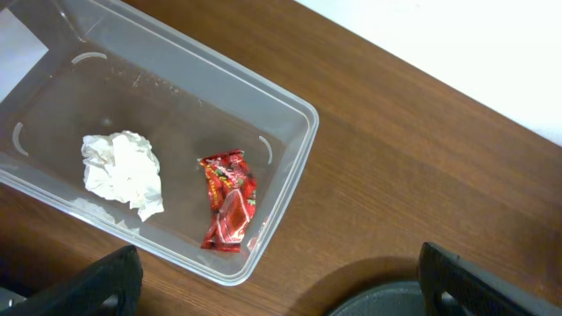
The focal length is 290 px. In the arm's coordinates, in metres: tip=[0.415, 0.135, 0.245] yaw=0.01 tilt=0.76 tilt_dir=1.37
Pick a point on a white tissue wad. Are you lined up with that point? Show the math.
White tissue wad: pixel (121, 178)
Where the gripper would land if lowered straight down: (239, 246)
Gap right in the picture ≈ -0.126 m
Gap up in the picture ≈ 0.067 m
Picture right, in the arm's axes = (cos(yaw), sin(yaw)) = (cos(0.01), sin(0.01)) = (1.000, 0.010)
Picture up, in the arm's axes = (-sin(yaw), cos(yaw)) = (-0.010, 1.000)
Move = gap right · picture right + gap up · picture up = -0.126 · (1.000, 0.010) + 0.067 · (-0.010, 1.000) = (-0.127, 0.066) m
Goal = tip + move = (0.415, 0.135) + (-0.127, 0.066) = (0.288, 0.201) m
Length of the move = √((-0.127)² + 0.066²) = 0.143 m
Lined up (within 0.02 m)? 0.143 ≥ 0.02, so no
